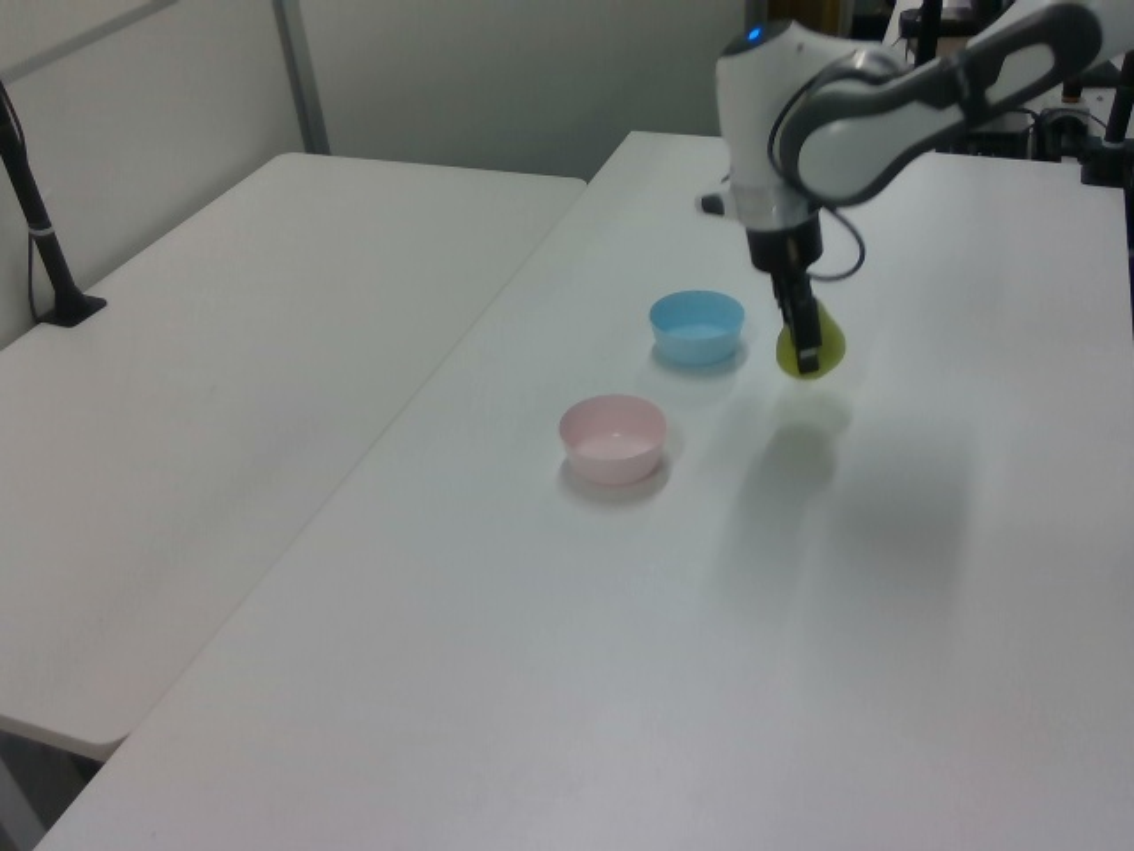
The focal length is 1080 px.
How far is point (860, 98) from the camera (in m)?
0.90
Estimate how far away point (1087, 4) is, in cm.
82.0
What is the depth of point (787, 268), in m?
1.09
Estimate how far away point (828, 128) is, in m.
0.90
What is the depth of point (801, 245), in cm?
108.2
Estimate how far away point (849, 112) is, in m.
0.90
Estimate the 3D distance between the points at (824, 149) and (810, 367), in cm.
30.2
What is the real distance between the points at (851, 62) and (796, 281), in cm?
22.4
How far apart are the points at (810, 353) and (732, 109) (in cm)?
27.7
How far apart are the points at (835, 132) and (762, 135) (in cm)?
12.0
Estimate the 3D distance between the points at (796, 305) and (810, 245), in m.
0.06
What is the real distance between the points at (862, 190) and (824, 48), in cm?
15.2
